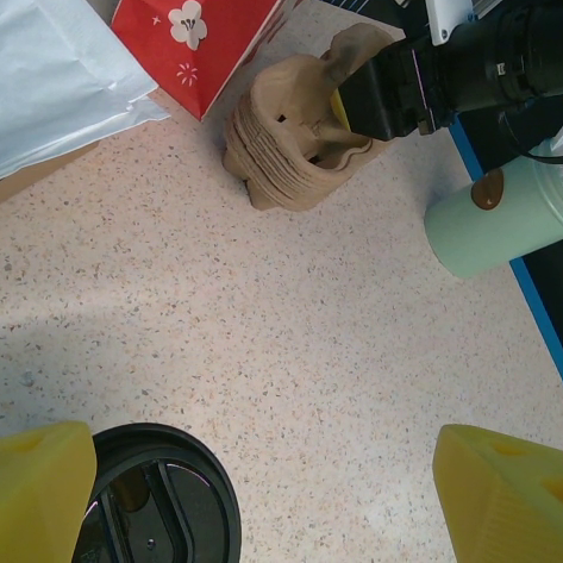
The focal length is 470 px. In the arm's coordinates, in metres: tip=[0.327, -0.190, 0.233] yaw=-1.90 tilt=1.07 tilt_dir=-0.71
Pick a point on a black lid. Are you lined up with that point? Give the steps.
Black lid: at (163, 506)
Spot straight below the gripper: (113, 473)
Offset right in the picture ≈ 0.024 m
Offset up in the picture ≈ -0.011 m
Picture right, in the arm's axes = (cos(yaw), sin(yaw)) = (cos(-1.90), sin(-1.90)) = (-0.323, -0.946)
Picture up, in the arm's axes = (-sin(yaw), cos(yaw)) = (0.946, -0.323)
Move = offset right × picture right + offset up × picture up = 0.024 × (-0.323, -0.946) + (-0.011) × (0.946, -0.323) = (-0.018, -0.019) m
Target = tip + move = (0.327, -0.190) + (-0.018, -0.019) = (0.309, -0.209) m
Length of the move = √((-0.018)² + (-0.019)²) = 0.026 m
Lined up (within 0.02 m)? 0.026 ≥ 0.02, so no
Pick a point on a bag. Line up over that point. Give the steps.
Bag: at (189, 38)
Spot straight below the gripper: (113, 473)
Offset right in the picture ≈ 0.033 m
Offset up in the picture ≈ 0.341 m
Picture right, in the arm's axes = (cos(yaw), sin(yaw)) = (cos(-1.90), sin(-1.90)) = (-0.323, -0.946)
Picture up, in the arm's axes = (-sin(yaw), cos(yaw)) = (0.946, -0.323)
Move = offset right × picture right + offset up × picture up = 0.033 × (-0.323, -0.946) + 0.341 × (0.946, -0.323) = (0.312, -0.141) m
Target = tip + move = (0.327, -0.190) + (0.312, -0.141) = (0.639, -0.331) m
Length of the move = √(0.312² + (-0.141)²) = 0.342 m
Already lined up (within 0.02 m)? 0.342 ≥ 0.02, so no
